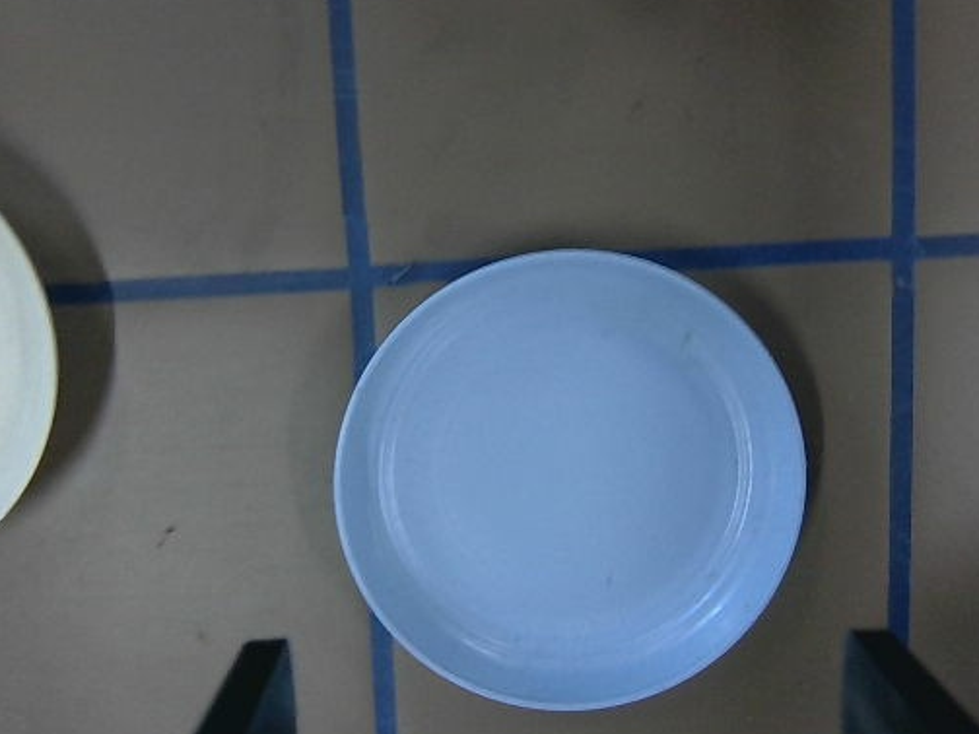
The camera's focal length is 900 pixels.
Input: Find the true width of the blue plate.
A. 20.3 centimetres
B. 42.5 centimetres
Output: A
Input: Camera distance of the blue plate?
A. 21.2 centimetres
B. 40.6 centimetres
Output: B
